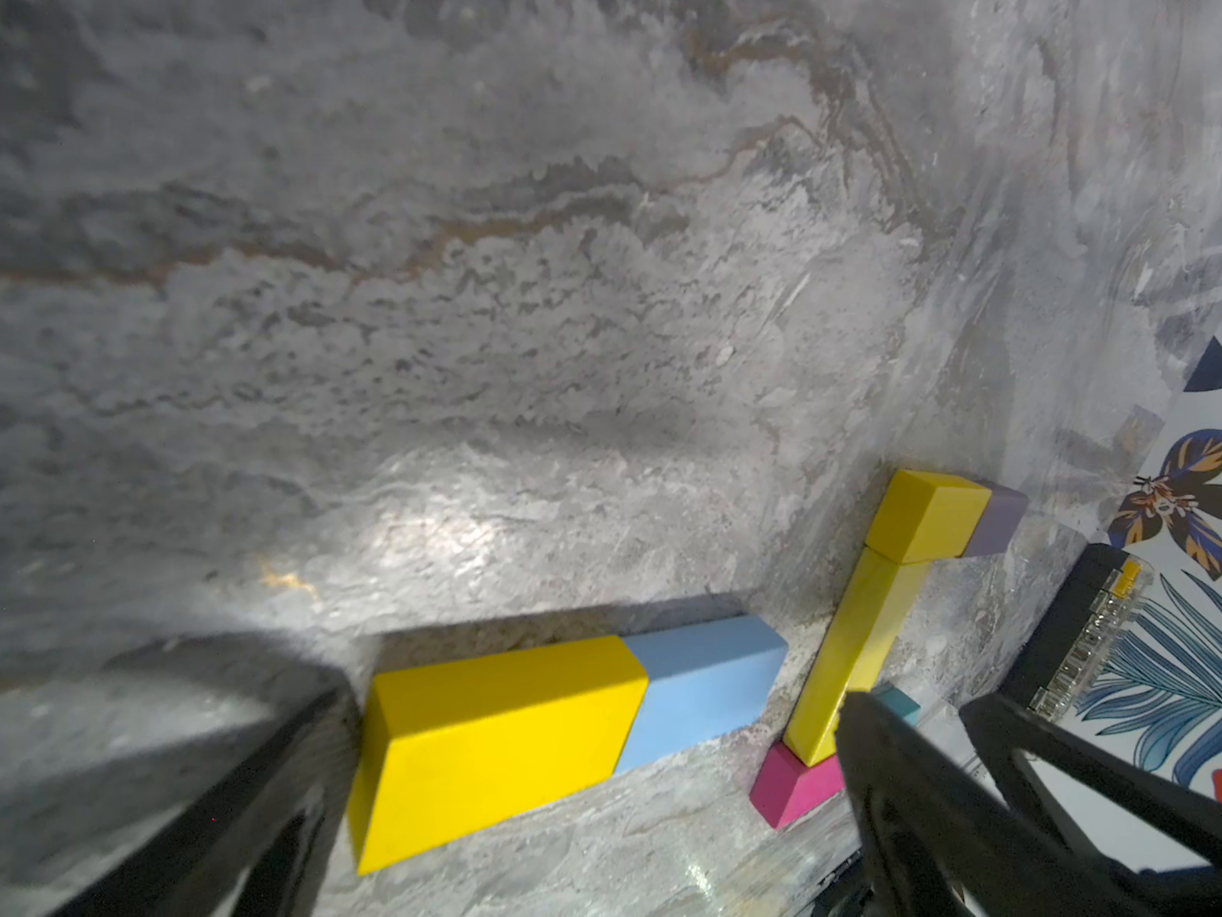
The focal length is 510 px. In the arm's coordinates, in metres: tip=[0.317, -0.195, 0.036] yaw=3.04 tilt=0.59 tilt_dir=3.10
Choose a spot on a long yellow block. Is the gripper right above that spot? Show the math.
Long yellow block: pixel (492, 733)
Where the gripper would land: (540, 645)
Error right in the image ≈ -0.016 m
Error up in the image ≈ -0.005 m
Image right, in the arm's axes = (cos(yaw), sin(yaw)) = (cos(3.04), sin(3.04)) = (-0.995, 0.101)
Image up, in the arm's axes = (-sin(yaw), cos(yaw)) = (-0.101, -0.995)
Move = error right × image right + error up × image up = -0.016 × (-0.995, 0.101) + (-0.005) × (-0.101, -0.995) = (0.016, 0.003) m
Target = tip + move = (0.317, -0.195) + (0.016, 0.003) = (0.333, -0.192) m
Length of the move = √(0.016² + 0.003²) = 0.016 m
Lined up (within 0.02 m)? 0.016 < 0.02, so yes
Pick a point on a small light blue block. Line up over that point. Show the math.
Small light blue block: pixel (710, 663)
Where the gripper would land: (540, 645)
Error right in the image ≈ 0.045 m
Error up in the image ≈ -0.023 m
Image right, in the arm's axes = (cos(yaw), sin(yaw)) = (cos(3.04), sin(3.04)) = (-0.995, 0.101)
Image up, in the arm's axes = (-sin(yaw), cos(yaw)) = (-0.101, -0.995)
Move = error right × image right + error up × image up = 0.045 × (-0.995, 0.101) + (-0.023) × (-0.101, -0.995) = (-0.042, 0.027) m
Target = tip + move = (0.317, -0.195) + (-0.042, 0.027) = (0.275, -0.168) m
Length of the move = √((-0.042)² + 0.027²) = 0.050 m
Already lined up (within 0.02 m)? 0.050 ≥ 0.02, so no
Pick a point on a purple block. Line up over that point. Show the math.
Purple block: pixel (1006, 507)
Where the gripper would land: (540, 645)
Error right in the image ≈ 0.233 m
Error up in the image ≈ -0.043 m, ignoring height (the point only appears above the landing spot because of the viewpoint)
Image right, in the arm's axes = (cos(yaw), sin(yaw)) = (cos(3.04), sin(3.04)) = (-0.995, 0.101)
Image up, in the arm's axes = (-sin(yaw), cos(yaw)) = (-0.101, -0.995)
Move = error right × image right + error up × image up = 0.233 × (-0.995, 0.101) + (-0.043) × (-0.101, -0.995) = (-0.227, 0.066) m
Target = tip + move = (0.317, -0.195) + (-0.227, 0.066) = (0.090, -0.129) m
Length of the move = √((-0.227)² + 0.066²) = 0.236 m
Already lined up (within 0.02 m)? 0.236 ≥ 0.02, so no
